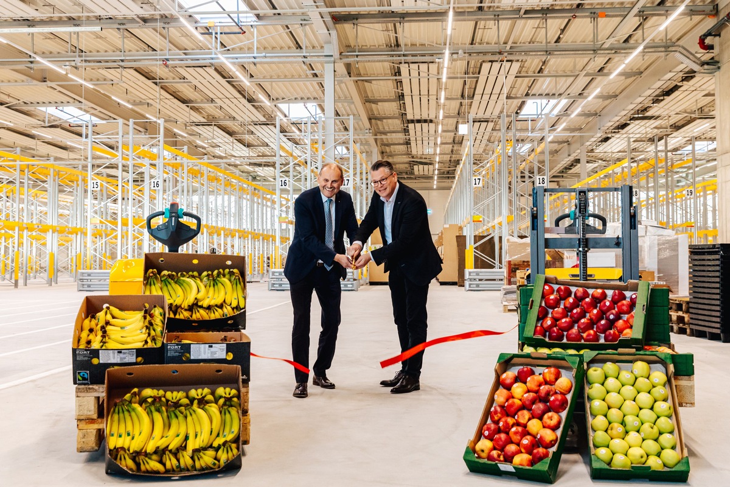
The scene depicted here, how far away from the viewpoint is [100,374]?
287cm

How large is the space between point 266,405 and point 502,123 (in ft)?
43.6

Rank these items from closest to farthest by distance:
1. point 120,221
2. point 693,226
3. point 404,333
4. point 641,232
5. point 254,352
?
1. point 404,333
2. point 254,352
3. point 641,232
4. point 120,221
5. point 693,226

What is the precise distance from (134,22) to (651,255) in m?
12.2

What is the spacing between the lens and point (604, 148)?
2947 cm

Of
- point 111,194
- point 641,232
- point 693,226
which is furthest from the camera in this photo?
point 111,194

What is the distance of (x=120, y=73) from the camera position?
704 inches

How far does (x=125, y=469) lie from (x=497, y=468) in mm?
1675

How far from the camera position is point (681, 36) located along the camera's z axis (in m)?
15.8

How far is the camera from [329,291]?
4453 millimetres

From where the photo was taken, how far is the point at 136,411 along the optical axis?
274 centimetres

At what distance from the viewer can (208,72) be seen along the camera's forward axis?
17.8 metres

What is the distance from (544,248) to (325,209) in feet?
5.62

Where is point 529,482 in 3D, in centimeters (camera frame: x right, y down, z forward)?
(74, 108, 264)

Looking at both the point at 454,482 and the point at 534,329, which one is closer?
the point at 454,482

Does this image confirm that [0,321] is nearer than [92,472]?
No

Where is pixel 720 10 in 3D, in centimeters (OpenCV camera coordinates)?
(802, -525, 1320)

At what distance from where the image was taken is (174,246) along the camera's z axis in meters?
4.03

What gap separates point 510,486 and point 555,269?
504 cm

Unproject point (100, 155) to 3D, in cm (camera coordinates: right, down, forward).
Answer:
(-1376, -458, 3047)

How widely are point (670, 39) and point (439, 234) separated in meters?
11.8

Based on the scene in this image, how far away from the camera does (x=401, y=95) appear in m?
21.2

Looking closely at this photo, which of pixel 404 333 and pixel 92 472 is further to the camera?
pixel 404 333
